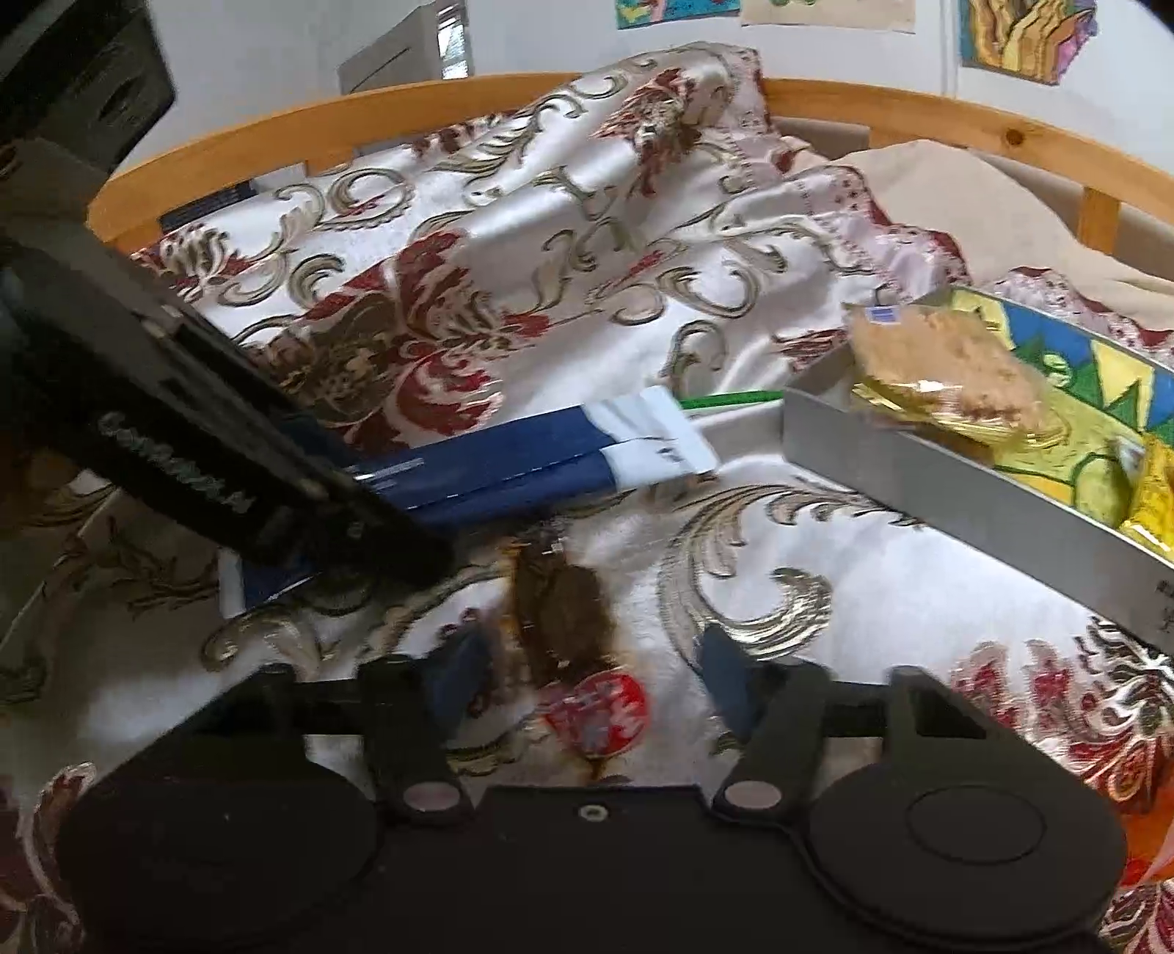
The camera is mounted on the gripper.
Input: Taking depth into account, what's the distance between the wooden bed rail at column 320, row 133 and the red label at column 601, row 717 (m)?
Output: 0.512 m.
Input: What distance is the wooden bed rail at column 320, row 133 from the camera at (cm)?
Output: 36.2 cm.
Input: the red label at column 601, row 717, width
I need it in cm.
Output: 2.7 cm.
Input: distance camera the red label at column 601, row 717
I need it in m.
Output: 0.144 m.
